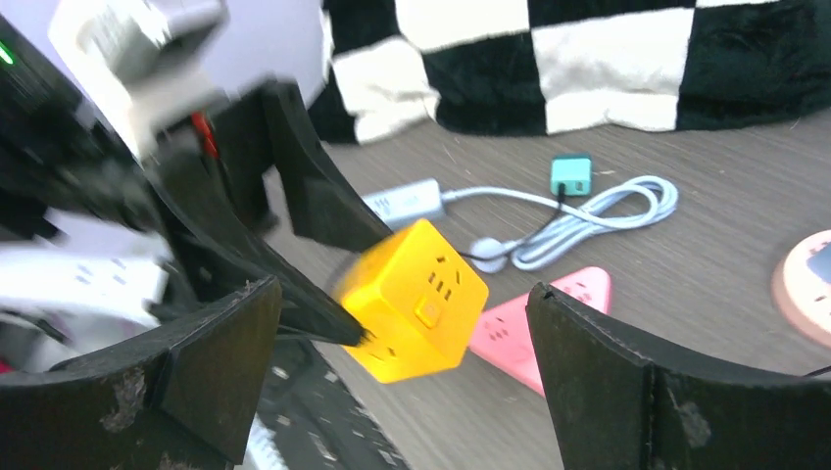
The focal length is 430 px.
Suppose both were swapped for identical balls at the same spots. Which ball would appear larger, the yellow cube socket adapter or the teal charger?
A. the yellow cube socket adapter
B. the teal charger
-> A.
To reach the yellow cube socket adapter starting at the teal charger, which would be the wrong way to move in the image, right or left?
A. left
B. right
-> B.
After the wrist spins the camera half a turn around its viewing axis, where would the yellow cube socket adapter be relative to the teal charger: left or right?
A. left
B. right
-> B.
